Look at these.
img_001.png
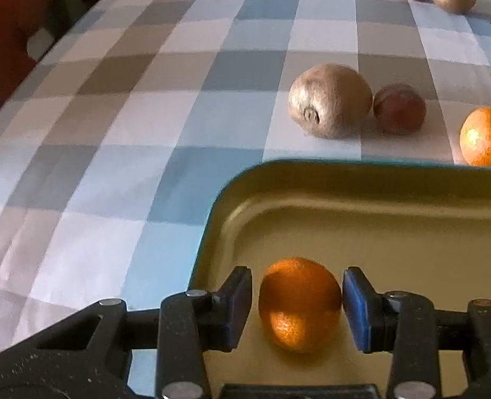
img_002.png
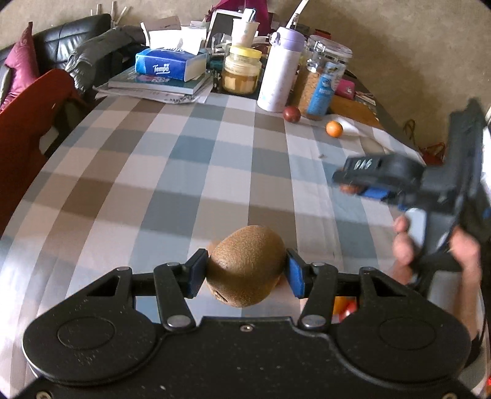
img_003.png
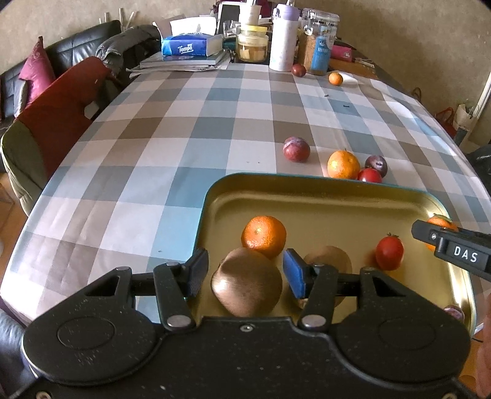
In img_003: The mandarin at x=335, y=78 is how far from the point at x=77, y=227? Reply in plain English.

Around 622 millimeters.

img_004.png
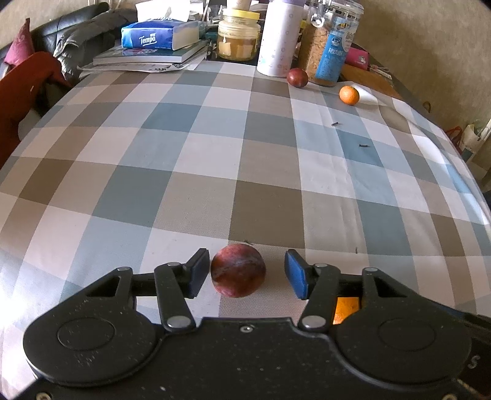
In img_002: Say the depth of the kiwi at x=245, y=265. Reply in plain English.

Close to 128 millimeters.

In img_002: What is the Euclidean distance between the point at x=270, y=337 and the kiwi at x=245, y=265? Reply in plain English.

I get 74 millimeters.

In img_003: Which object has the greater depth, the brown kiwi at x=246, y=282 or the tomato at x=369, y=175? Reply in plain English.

It would be the tomato.

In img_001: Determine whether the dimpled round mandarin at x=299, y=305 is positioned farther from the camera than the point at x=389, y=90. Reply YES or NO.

NO.

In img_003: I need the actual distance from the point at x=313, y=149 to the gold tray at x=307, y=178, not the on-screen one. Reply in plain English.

Roughly 108 millimeters in a straight line.

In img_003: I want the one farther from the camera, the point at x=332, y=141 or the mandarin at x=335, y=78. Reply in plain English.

the mandarin at x=335, y=78

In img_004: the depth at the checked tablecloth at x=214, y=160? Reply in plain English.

Somewhere near 232 millimeters.

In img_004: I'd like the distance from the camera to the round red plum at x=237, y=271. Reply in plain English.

Maybe 130 millimeters.

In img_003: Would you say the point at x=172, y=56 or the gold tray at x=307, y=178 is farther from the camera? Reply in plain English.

The point at x=172, y=56 is the farther one.

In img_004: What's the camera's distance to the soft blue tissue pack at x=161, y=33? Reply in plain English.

Estimated at 355 millimeters.

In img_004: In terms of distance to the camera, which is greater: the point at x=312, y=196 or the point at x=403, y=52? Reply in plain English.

It would be the point at x=403, y=52.

